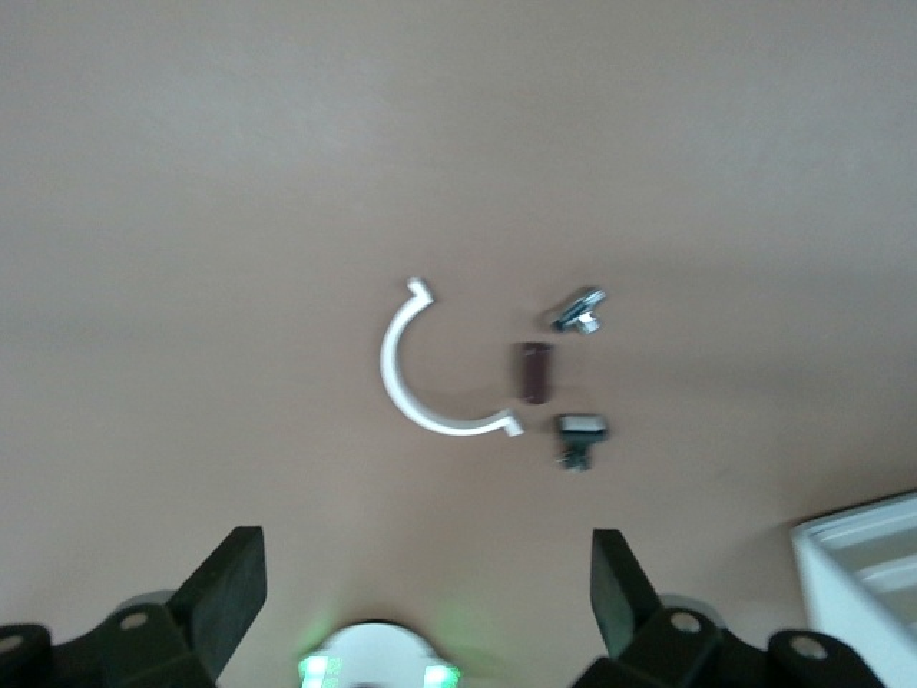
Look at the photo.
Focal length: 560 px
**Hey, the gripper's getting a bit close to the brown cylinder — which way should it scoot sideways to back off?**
left

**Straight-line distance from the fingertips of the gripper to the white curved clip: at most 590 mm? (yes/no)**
Yes

